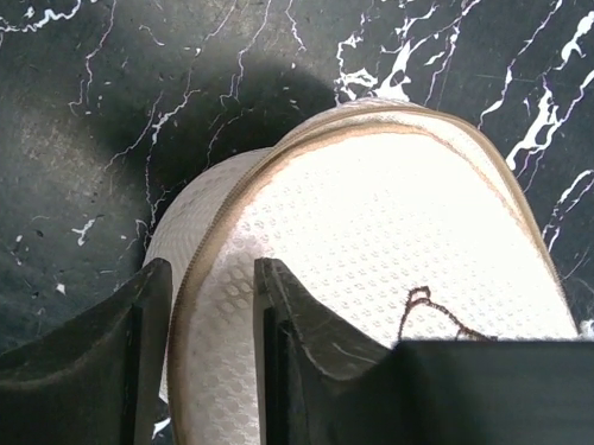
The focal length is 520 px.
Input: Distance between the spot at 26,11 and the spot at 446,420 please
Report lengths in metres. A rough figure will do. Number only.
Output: 0.23
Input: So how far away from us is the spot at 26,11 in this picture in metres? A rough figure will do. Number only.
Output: 0.20
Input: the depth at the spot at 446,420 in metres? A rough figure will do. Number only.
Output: 0.04
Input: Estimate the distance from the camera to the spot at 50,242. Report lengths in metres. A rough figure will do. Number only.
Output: 0.25
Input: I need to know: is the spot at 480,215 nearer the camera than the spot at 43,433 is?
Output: no
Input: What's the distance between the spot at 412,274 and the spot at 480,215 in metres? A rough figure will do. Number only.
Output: 0.03
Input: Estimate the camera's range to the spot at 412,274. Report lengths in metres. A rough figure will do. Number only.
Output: 0.17
